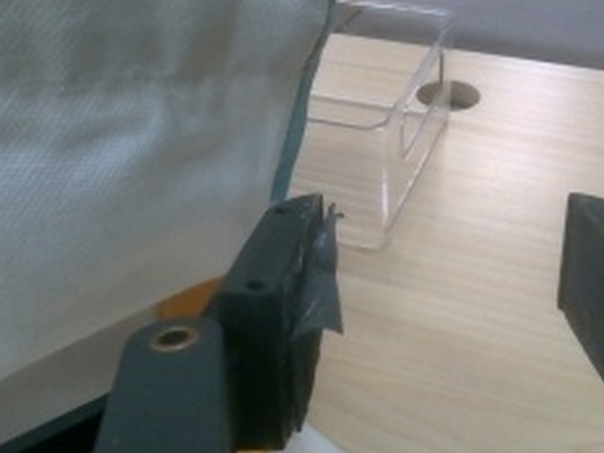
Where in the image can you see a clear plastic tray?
[397,121]

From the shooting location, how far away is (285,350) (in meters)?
0.07

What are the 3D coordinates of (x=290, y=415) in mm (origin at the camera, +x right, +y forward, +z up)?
(-1, 78, -25)

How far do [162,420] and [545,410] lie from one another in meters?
0.22

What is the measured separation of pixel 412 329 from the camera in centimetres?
27.1

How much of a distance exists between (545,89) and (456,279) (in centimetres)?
22.4

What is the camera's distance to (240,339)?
2.90 inches

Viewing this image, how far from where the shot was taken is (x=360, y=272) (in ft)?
1.00

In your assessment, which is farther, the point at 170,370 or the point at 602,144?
the point at 602,144

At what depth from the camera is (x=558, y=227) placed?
309 mm

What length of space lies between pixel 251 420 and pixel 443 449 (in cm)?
17.5

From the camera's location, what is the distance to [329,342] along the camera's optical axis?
0.27 m

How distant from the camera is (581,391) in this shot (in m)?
0.23

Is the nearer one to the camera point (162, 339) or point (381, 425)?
point (162, 339)

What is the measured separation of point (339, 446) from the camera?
23.4 centimetres

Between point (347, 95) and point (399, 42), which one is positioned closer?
point (347, 95)

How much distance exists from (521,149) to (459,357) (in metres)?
0.18

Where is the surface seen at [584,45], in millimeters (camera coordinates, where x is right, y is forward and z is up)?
(999, 1853, 643)
